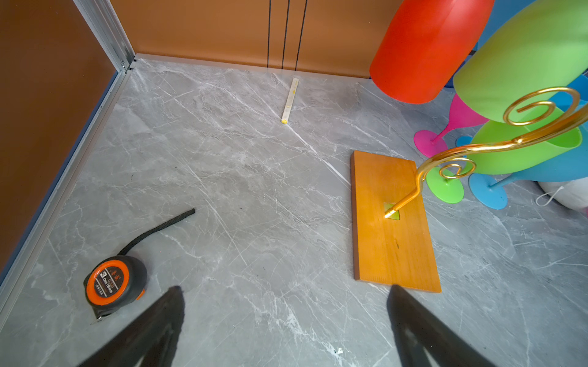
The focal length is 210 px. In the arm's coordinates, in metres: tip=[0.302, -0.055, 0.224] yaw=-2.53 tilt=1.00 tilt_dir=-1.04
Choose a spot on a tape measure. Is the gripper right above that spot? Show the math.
Tape measure: at (115, 283)
Going straight down, the gripper lands at: (264, 306)
Offset right in the picture ≈ -0.174 m
Offset up in the picture ≈ 0.022 m
Picture right, in the arm's axes = (cos(yaw), sin(yaw)) = (cos(-2.53), sin(-2.53)) = (-0.819, -0.574)
Picture up, in the arm's axes = (-sin(yaw), cos(yaw)) = (0.574, -0.819)
Move = offset right * picture right + offset up * picture up = -0.174 * (-0.819, -0.574) + 0.022 * (0.574, -0.819) = (0.155, 0.082) m
Target = tip + move = (0.302, -0.055) + (0.155, 0.082) = (0.457, 0.027) m
Length of the move = sqrt(0.155^2 + 0.082^2) = 0.175 m
Lined up (within 0.02 m)? 0.175 >= 0.02, so no
